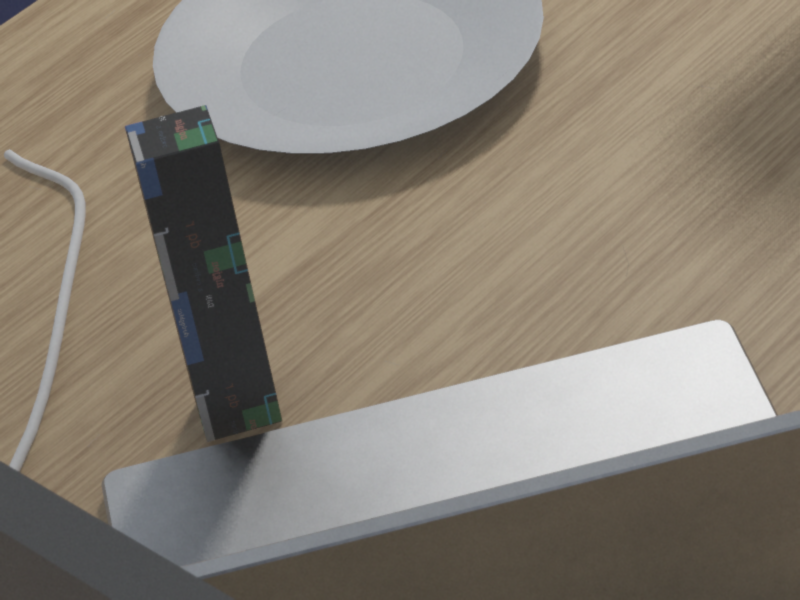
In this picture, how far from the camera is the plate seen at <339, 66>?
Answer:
It's about 5 feet away.
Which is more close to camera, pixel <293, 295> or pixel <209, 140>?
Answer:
Pixel <209, 140> is in front.
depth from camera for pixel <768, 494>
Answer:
Looks like 3 feet.
